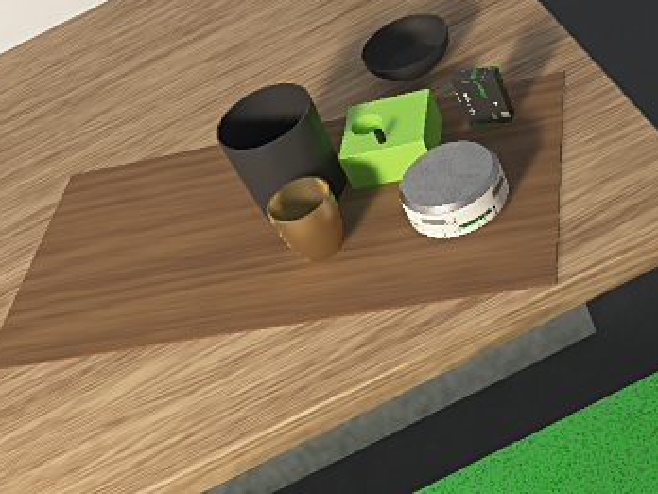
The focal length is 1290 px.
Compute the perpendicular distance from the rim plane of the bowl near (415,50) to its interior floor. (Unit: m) About 0.025 m.
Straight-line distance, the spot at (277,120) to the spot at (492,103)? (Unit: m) About 0.192 m.
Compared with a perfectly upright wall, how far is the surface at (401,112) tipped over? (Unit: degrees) About 90 degrees.
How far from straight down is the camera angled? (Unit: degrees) About 52 degrees.
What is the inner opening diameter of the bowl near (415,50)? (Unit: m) About 0.085 m.
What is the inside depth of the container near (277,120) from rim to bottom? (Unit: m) About 0.089 m.
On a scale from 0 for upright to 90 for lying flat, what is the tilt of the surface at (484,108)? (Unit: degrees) About 0 degrees.
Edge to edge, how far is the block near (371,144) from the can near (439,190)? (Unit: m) About 0.011 m.
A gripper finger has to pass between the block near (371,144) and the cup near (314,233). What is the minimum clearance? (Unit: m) About 0.041 m.
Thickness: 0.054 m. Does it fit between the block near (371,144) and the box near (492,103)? No.
